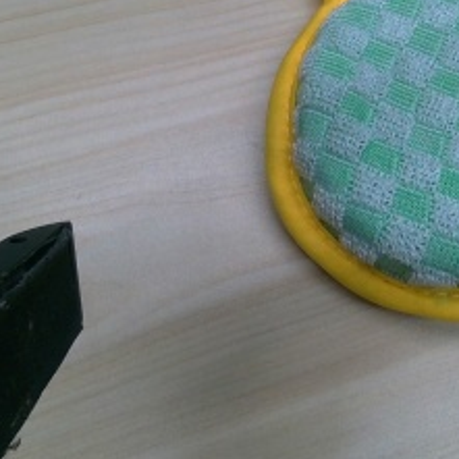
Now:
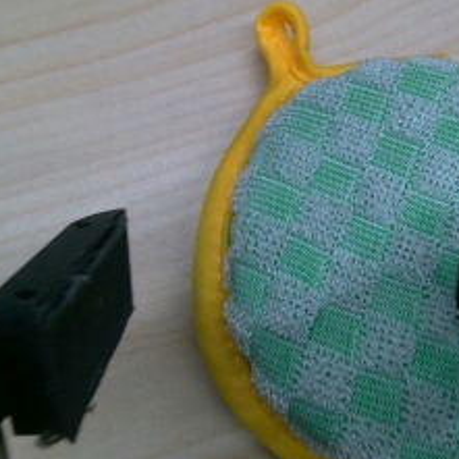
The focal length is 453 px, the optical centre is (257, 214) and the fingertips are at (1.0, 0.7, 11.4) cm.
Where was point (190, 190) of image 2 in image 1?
[259, 83]
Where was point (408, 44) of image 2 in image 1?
out of view
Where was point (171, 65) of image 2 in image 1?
out of view
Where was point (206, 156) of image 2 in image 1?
[271, 59]
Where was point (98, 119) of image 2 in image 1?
[184, 28]
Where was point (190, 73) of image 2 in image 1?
out of view
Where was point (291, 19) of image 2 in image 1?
out of view
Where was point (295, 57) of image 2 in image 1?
out of view
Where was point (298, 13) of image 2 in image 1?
out of view
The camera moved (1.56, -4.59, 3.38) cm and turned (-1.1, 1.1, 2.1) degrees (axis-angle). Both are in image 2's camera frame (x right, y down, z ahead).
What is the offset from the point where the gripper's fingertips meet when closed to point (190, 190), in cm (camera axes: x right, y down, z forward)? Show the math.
Same point in image 1: (259, 83)
Lens distortion: small
Corrected for the turn = (259, 83) rotated by (1.1, -1.1, -2.1) degrees = (245, 74)
Disparity in y = 74 − 190 = -116 px
Pixels from centre = 74 − 214 = -140 px
Depth = (focal length × move down − pixels from centre × move ahead) / disparity = (453 × (-4.59) − (-140) × 3.38) / (-116) = (-2079.27 − (-473.2)) / (-116) = -1606.07 / (-116) = 13.8 cm
Right of the camera = (x − centre x) × depth / focal length = (190 − 257) × 13.8 / 453 = -2.0 cm
Down from the camera = (y − centre y) × depth / focal length = (190 − 214) × 13.8 / 453 = -0.7 cm
From the fingertips = (right, down, depth) − fingertips = (-2.0, -0.7, 13.8) − (1.0, 0.7, 11.4) = (-3.0, -1.4, 2.4) cm
Between the fingers? no
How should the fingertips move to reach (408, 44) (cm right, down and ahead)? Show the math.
Same point in image 1: out of view, so can't triangulate
Depth ≈ 15.4 cm
Right of the camera = (x − centre x) × depth / focal length = (408 − 257) × 15.4 / 453 = 5.1 cm
Down from the camera = (y − centre y) × depth / focal length = (44 − 214) × 15.4 / 453 = -5.8 cm
From the fingertips = (right, down, depth) − fingertips = (5.1, -5.8, 15.4) − (1.0, 0.7, 11.4) = (4.1, -6.5, 4.0) cm
Between the fingers? no
